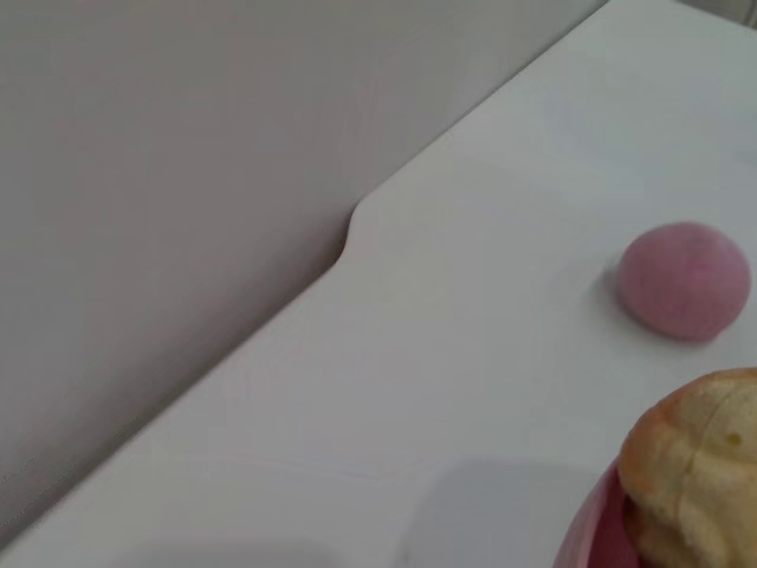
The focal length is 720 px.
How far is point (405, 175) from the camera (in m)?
0.48
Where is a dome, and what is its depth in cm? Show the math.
Pixel: (685, 279)
Opposite edges: (651, 329), (717, 230)
Span in the image = √((717 - 651)² + (329 - 230)²) = 119 px
Real span ≈ 6.2 cm
Depth = focal length × real span / span in the image = 720 × 6.2 / 119 = 37.5 cm
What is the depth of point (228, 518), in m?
0.33
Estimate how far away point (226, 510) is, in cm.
32.9
